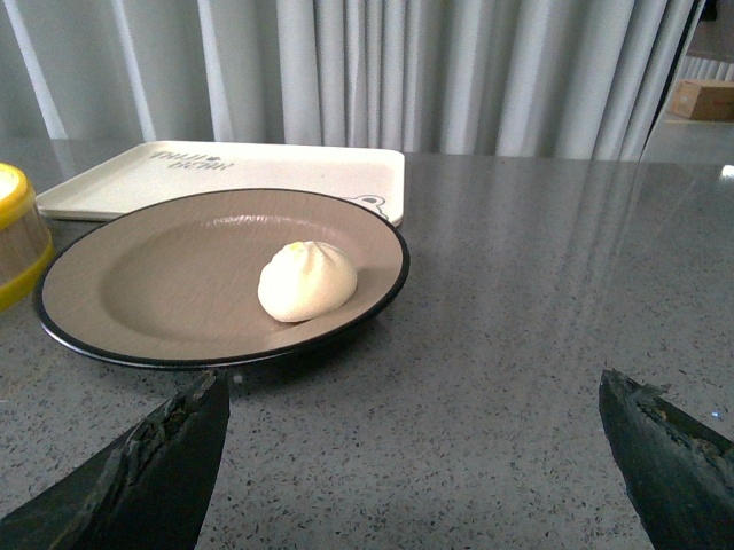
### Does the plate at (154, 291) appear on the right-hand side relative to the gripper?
No

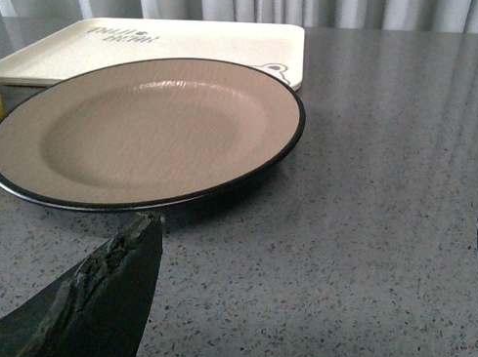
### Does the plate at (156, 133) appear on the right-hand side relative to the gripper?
No

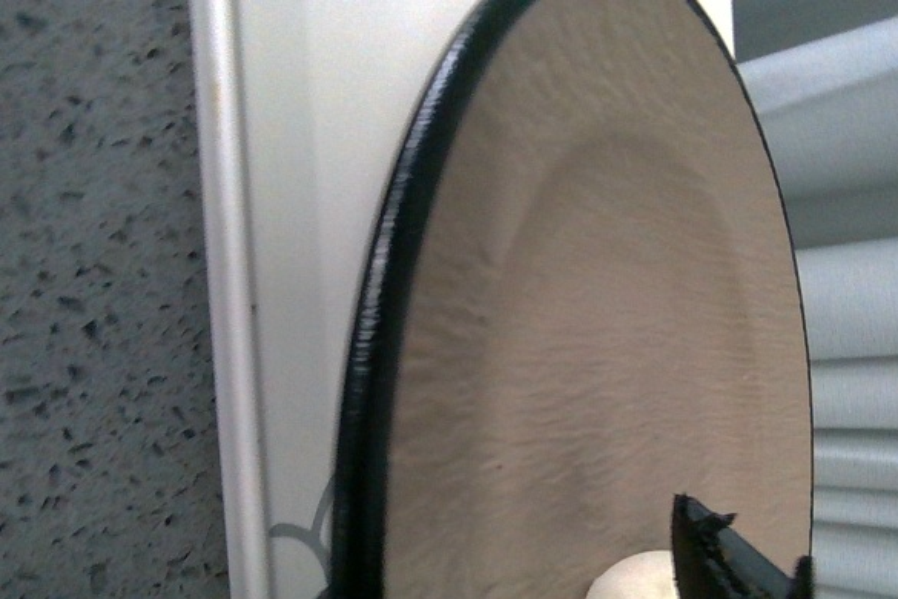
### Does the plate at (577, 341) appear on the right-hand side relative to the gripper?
Yes

